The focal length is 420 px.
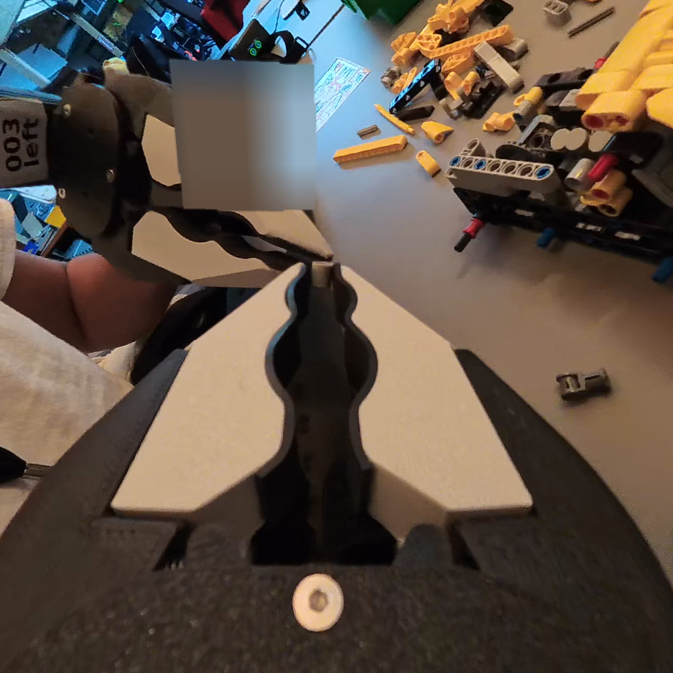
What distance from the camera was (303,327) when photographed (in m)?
0.26

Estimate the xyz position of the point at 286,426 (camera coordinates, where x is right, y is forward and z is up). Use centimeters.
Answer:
(-0.9, 7.7, -1.6)

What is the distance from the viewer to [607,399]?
149mm

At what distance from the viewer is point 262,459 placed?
0.07 metres

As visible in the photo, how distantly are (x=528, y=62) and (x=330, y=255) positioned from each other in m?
0.21

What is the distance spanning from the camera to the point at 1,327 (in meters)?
0.27

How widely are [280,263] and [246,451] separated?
103 mm

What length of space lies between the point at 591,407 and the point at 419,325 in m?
0.09

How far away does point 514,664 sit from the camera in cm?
4.7

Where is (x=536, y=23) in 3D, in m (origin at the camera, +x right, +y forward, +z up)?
(0.131, 0.269, 0.207)

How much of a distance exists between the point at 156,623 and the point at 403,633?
2.8 centimetres

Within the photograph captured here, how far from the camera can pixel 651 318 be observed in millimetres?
150

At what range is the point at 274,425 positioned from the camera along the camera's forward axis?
78 mm

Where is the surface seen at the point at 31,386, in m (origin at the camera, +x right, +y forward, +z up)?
(-0.194, 0.262, -0.031)

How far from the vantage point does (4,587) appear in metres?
0.06

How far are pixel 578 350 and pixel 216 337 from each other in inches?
5.35

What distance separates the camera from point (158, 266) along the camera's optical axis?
194 millimetres
